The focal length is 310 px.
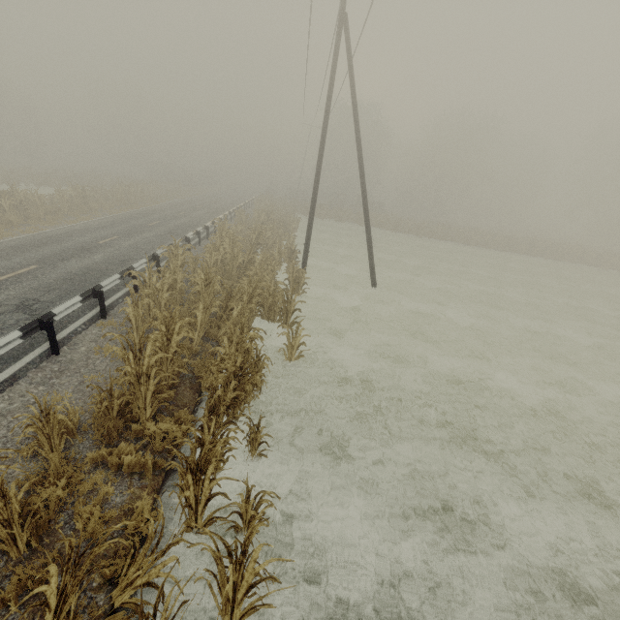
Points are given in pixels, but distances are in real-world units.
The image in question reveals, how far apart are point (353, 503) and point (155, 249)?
1481 cm

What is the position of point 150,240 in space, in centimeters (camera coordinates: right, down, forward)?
(-872, -379, 1697)

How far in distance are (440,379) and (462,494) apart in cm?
411

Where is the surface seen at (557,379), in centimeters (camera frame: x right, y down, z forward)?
(856, 239, 1072)

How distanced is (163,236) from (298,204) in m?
26.7

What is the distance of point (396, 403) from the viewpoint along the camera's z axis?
826 cm

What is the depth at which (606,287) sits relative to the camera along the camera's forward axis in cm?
2520

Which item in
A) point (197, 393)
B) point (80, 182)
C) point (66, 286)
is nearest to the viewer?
point (197, 393)

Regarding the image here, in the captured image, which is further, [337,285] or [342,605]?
[337,285]

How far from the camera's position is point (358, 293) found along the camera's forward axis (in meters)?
16.3

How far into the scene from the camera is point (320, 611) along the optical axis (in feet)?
13.2

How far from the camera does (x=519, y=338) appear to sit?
533 inches

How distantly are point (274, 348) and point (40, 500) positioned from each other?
21.5ft

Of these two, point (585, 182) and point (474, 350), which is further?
point (585, 182)

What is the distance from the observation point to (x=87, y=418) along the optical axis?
5.71 m

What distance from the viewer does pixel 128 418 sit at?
5.76 metres

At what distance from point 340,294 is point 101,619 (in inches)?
536

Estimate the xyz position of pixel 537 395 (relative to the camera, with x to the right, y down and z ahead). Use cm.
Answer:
(704, 266, 960)

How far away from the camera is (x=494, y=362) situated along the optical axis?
11.2 m

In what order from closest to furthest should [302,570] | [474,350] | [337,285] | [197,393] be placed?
1. [302,570]
2. [197,393]
3. [474,350]
4. [337,285]

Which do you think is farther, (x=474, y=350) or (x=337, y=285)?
(x=337, y=285)
